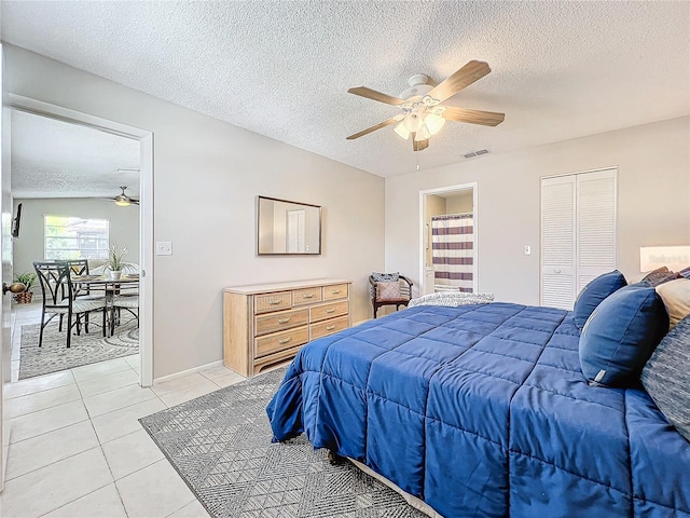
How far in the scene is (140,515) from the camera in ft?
4.21

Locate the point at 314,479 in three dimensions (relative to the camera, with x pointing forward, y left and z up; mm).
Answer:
(1467, 150, -1078)

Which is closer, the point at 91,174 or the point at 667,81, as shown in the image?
the point at 667,81

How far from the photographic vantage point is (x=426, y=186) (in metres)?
4.66

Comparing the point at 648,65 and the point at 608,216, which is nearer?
the point at 648,65

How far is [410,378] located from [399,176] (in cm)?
427

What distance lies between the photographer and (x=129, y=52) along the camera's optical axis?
6.52 feet

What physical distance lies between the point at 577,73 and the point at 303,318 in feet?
10.1

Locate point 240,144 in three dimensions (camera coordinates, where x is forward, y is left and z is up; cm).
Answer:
(315, 109, 120)

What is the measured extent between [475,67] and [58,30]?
97.3 inches

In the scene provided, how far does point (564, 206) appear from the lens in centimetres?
350

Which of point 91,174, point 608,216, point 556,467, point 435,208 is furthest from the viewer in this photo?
point 435,208

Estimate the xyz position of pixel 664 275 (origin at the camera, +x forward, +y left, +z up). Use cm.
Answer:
(168, -179, -9)

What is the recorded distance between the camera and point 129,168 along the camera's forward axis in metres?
4.78

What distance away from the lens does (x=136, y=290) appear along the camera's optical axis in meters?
4.74

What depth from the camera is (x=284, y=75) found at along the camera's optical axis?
7.24ft

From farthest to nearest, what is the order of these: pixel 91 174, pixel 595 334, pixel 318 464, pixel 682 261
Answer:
1. pixel 91 174
2. pixel 682 261
3. pixel 318 464
4. pixel 595 334

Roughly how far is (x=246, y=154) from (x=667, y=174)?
13.9 feet

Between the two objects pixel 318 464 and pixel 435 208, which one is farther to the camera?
pixel 435 208

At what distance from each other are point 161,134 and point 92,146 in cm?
200

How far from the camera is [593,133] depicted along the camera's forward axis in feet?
10.6

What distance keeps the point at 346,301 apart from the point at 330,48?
8.66 ft

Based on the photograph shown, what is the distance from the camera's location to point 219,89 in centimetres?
241
